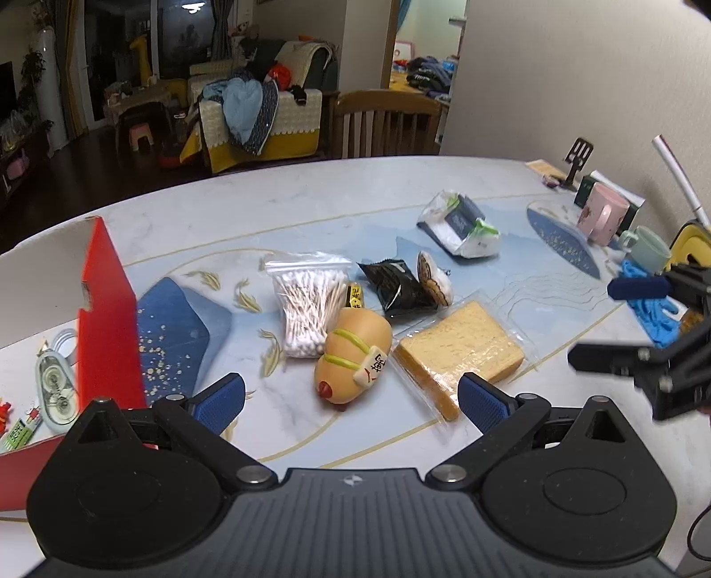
Input: Compute the depth of the surface at x=325, y=153 in camera coordinates.
A. 196 cm B. 108 cm
Output: A
Input: Compute the depth of the surface at x=421, y=180 in camera coordinates.
A. 55 cm B. 120 cm
Output: A
Input: Compute the depth of the surface at x=442, y=41 in camera coordinates.
A. 1068 cm B. 290 cm C. 557 cm
Output: B
Input: Compute the depth of the surface at x=558, y=358 in camera coordinates.
A. 64 cm B. 15 cm C. 7 cm D. 31 cm
Output: D
